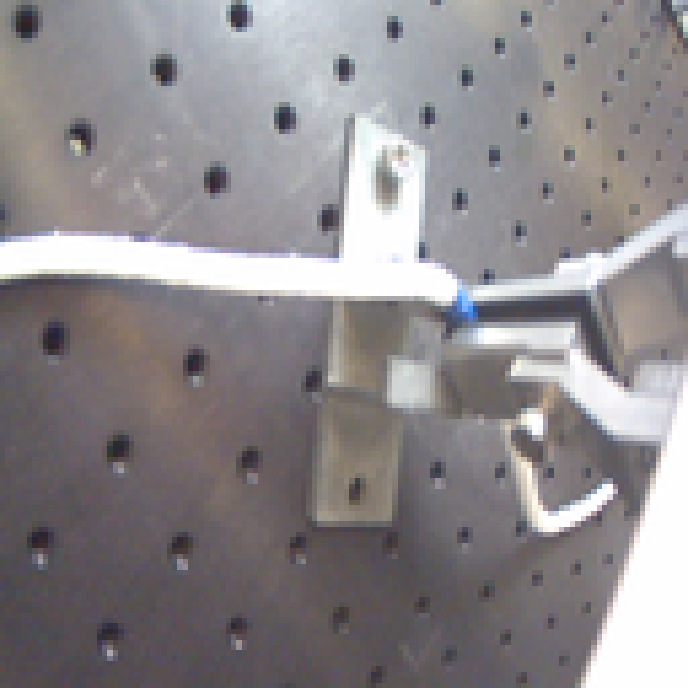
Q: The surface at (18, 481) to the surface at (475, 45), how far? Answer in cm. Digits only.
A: 18.0
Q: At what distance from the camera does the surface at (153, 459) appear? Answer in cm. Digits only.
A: 12.7
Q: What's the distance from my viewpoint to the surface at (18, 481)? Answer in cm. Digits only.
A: 10.8
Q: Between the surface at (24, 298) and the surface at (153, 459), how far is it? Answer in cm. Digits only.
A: 4.1
